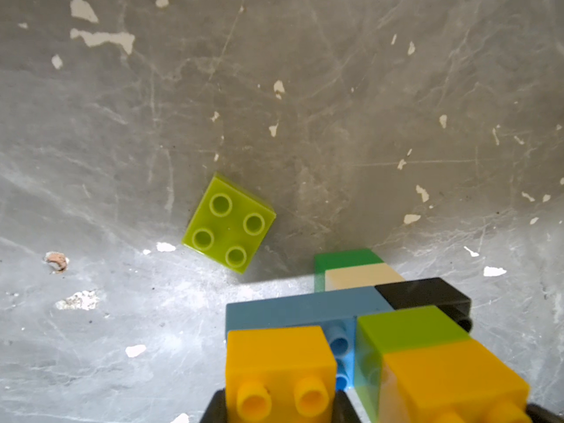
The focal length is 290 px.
Which way should the camera pan to bring the yellow-and-lime prong to the middle of the frame: left or right? right
Camera's view: is leftward or rightward the way to push the yellow-and-lime prong so it ends up touching the loose lime brick at (228, 223)? leftward
If you slide a sheet of paper down over the printed photo from its top edge, which of the single yellow brick at (278, 350) or the loose lime brick at (228, 223) gets hidden first? the loose lime brick
